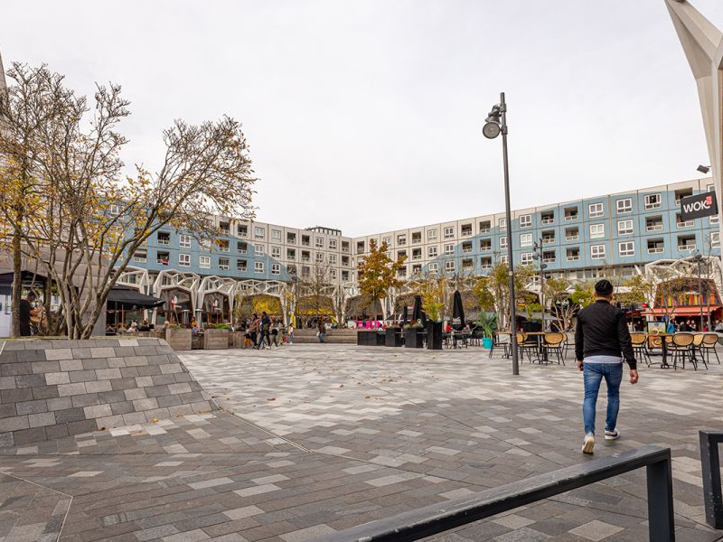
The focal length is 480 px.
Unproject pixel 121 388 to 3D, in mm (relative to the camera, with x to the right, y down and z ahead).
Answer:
(-3486, 1713, 6901)

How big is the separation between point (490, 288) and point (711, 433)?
45.7 metres

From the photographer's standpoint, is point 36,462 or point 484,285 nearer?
point 36,462

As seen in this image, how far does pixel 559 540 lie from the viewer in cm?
306

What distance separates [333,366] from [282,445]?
365 inches

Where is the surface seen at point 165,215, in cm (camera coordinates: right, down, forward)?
(-374, -106, 911)

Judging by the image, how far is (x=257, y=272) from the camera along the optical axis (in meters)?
68.5

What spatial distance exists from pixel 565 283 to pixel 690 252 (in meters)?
15.2

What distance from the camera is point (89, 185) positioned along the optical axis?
8789 mm

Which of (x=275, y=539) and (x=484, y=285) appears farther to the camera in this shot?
(x=484, y=285)

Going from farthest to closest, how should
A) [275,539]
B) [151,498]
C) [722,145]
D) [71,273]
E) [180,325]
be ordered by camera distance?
[180,325] → [722,145] → [71,273] → [151,498] → [275,539]

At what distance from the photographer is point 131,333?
22755 mm

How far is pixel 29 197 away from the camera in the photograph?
9420 millimetres

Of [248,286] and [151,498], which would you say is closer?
[151,498]

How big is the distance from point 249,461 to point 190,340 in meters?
19.2

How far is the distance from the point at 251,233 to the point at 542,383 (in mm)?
62271

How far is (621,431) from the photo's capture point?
6.06 meters

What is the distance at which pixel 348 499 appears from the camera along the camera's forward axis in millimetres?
3764

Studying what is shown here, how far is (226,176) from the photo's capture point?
30.3 ft

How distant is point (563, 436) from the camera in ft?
18.9

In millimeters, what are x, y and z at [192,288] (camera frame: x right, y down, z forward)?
(-16913, 1755, 47602)

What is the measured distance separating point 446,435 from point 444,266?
2401 inches

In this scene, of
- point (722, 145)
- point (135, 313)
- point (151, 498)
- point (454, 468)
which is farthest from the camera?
point (135, 313)
